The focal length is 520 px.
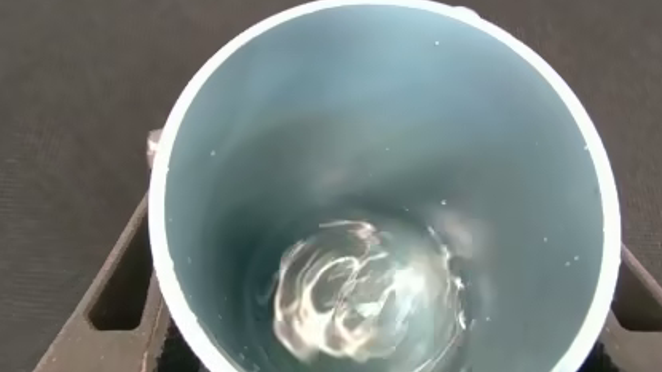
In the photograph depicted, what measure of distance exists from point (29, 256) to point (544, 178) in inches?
6.43

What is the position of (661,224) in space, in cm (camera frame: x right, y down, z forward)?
(11.7, 1.4, 18.7)

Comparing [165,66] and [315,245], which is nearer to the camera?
[315,245]

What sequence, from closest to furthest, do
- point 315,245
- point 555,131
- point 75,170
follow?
1. point 555,131
2. point 315,245
3. point 75,170

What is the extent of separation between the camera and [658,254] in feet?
0.597

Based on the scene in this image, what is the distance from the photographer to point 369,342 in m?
0.134

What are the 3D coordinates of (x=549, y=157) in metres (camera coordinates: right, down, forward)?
(0.037, -0.005, 0.089)

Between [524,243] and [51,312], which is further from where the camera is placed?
[51,312]

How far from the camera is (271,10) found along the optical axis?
219 mm

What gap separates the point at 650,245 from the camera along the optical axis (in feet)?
0.600

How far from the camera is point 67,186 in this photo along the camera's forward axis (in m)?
0.179

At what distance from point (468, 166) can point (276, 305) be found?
64 millimetres

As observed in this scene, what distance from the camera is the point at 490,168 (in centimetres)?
10.5

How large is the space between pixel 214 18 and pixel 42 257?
0.380ft

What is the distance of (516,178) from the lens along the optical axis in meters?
0.099

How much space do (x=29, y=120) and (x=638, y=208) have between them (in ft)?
0.743

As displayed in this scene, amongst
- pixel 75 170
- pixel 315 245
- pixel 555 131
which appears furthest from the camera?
pixel 75 170

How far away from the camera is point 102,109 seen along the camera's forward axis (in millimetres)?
193

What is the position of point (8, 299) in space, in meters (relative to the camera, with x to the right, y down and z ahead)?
(-0.107, 0.038, 0.165)

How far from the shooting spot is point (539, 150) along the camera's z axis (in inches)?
3.55

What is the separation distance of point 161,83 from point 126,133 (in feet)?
0.082

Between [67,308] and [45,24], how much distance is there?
4.72 inches

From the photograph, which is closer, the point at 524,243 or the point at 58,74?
the point at 524,243
